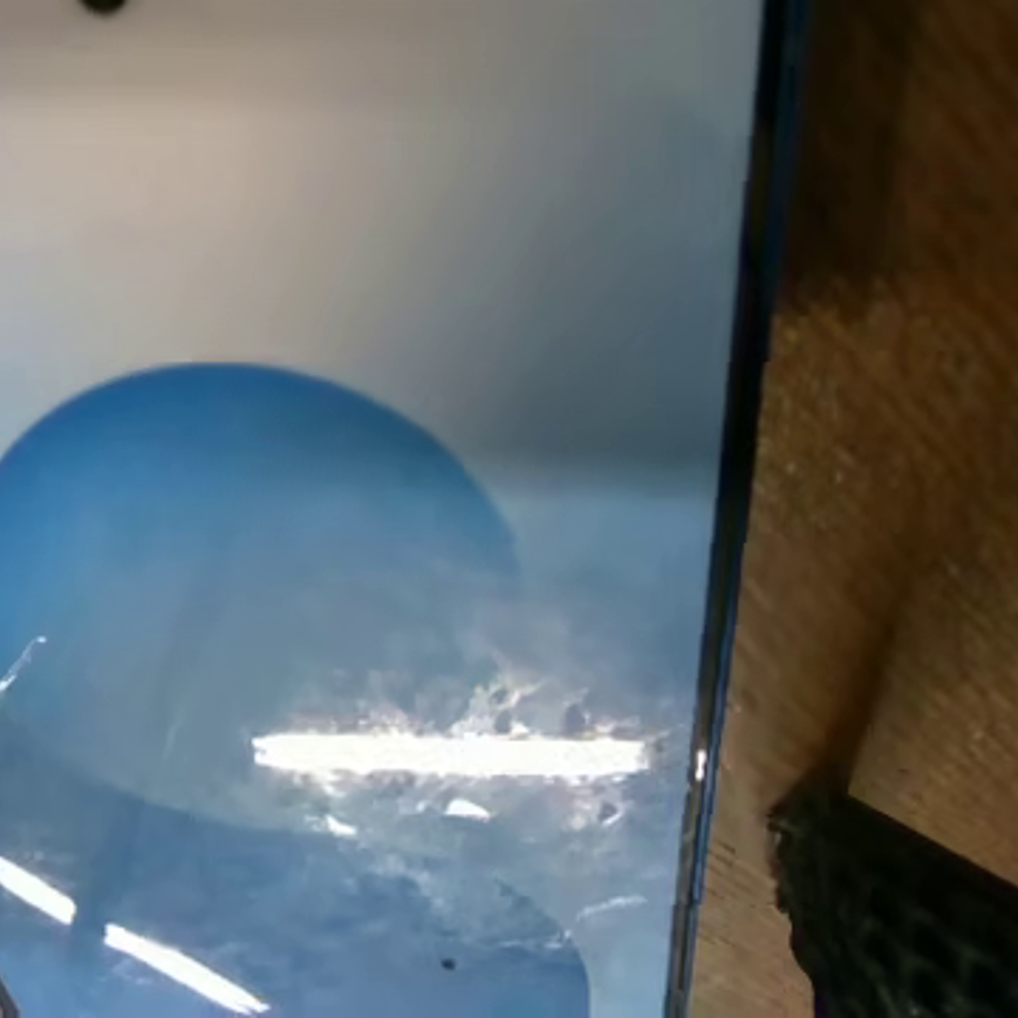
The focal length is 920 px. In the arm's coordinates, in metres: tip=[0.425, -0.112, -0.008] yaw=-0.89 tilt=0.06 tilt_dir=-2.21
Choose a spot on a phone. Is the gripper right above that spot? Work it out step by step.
Phone: at (193, 323)
Spot straight below the gripper: (366, 835)
Error right in the picture ≈ -0.013 m
Error up in the picture ≈ 0.054 m
Picture right, in the arm's axes = (cos(yaw), sin(yaw)) = (cos(-0.89), sin(-0.89)) = (0.629, -0.777)
Picture up, in the arm's axes = (-sin(yaw), cos(yaw)) = (0.777, 0.629)
Move = error right × picture right + error up × picture up = -0.013 × (0.629, -0.777) + 0.054 × (0.777, 0.629) = (0.034, 0.044) m
Target = tip + move = (0.425, -0.112) + (0.034, 0.044) = (0.459, -0.068) m
Distance to move = √(0.034² + 0.044²) = 0.056 m
Lined up (within 0.02 m)? 0.056 ≥ 0.02, so no
